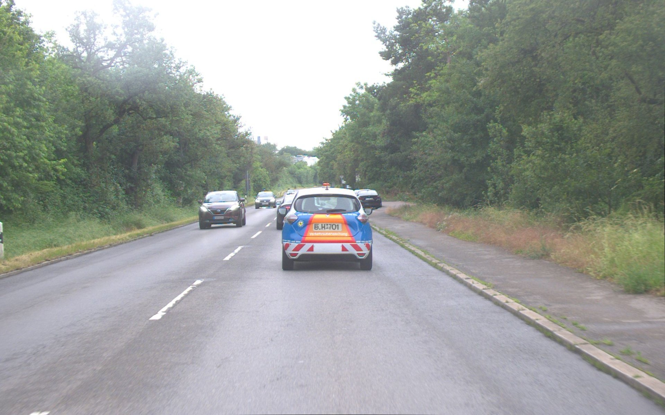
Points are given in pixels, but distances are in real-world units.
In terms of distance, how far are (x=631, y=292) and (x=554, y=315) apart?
8.50ft

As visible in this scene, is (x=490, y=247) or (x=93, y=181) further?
(x=93, y=181)

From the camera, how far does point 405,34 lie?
6129 centimetres

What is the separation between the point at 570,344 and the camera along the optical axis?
11575 millimetres

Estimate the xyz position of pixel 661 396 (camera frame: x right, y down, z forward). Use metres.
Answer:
(2.34, 1.36, 8.39)

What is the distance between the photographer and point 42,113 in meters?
44.4

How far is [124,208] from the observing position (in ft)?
176

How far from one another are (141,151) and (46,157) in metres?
22.6

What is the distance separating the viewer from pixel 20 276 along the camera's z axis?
78.4 feet

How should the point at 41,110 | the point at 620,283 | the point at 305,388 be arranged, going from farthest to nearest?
1. the point at 41,110
2. the point at 620,283
3. the point at 305,388

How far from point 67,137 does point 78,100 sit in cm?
1005

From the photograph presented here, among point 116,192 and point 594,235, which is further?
point 116,192

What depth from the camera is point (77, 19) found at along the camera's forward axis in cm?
5444

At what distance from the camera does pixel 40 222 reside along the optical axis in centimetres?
4175

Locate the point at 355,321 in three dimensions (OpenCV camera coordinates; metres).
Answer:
(0.29, 1.35, 13.59)

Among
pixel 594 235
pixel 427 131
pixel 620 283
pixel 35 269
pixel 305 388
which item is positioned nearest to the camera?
pixel 305 388

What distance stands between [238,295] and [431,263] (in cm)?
810

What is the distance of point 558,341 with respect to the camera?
11.9 metres

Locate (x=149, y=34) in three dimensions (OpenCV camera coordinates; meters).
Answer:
(-8.27, -7.71, 54.36)

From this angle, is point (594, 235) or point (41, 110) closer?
point (594, 235)

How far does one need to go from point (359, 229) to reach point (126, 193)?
39580 mm

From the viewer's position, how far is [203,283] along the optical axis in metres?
19.2

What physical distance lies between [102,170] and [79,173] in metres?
2.91
